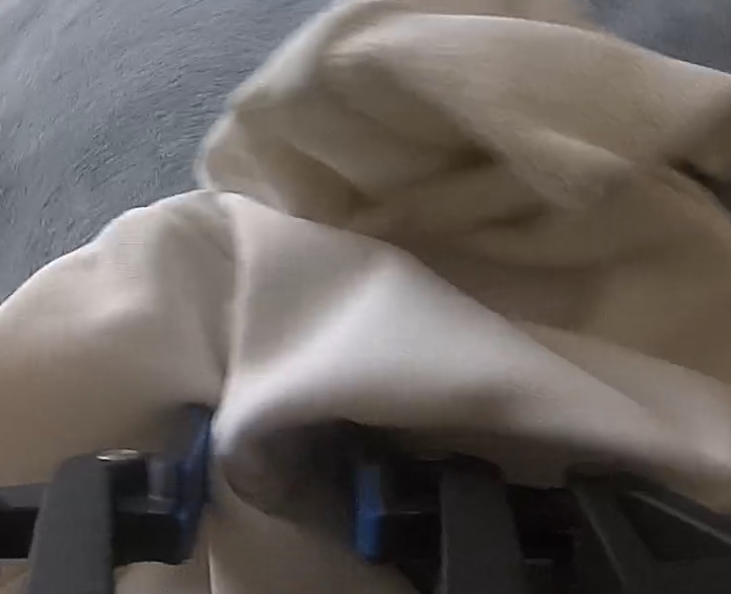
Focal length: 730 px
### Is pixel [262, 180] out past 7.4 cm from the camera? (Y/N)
Y

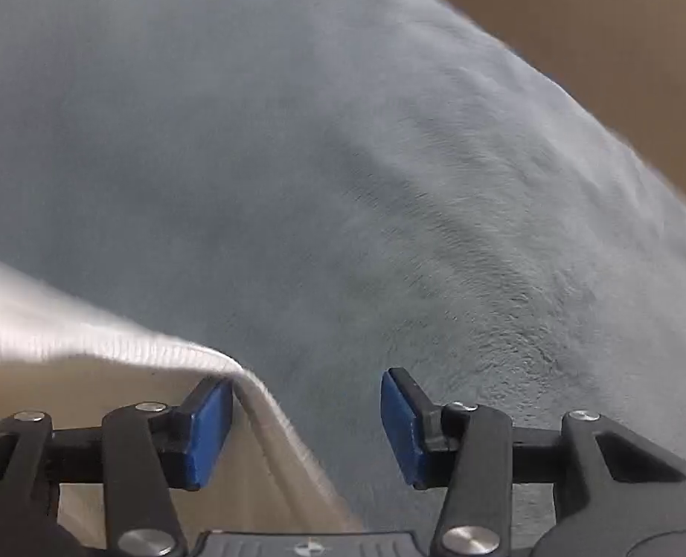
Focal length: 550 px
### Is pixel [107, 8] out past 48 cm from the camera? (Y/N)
N

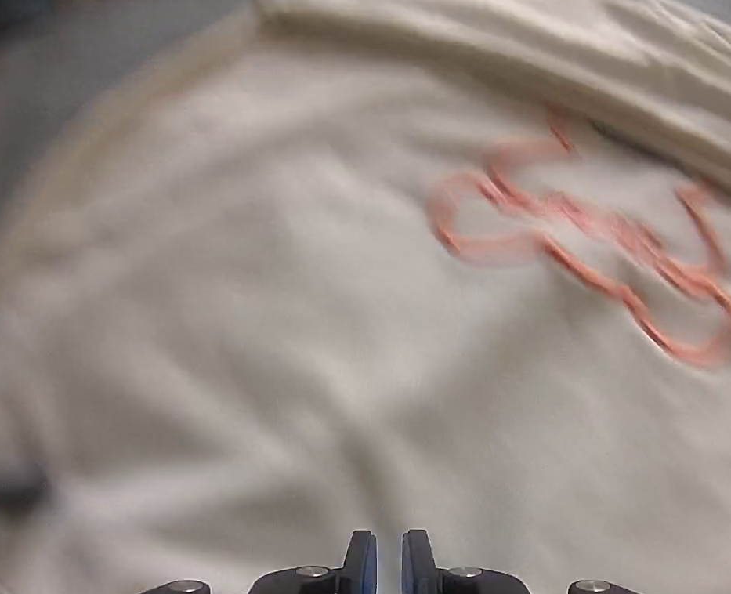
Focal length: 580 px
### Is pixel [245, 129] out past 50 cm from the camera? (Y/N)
N

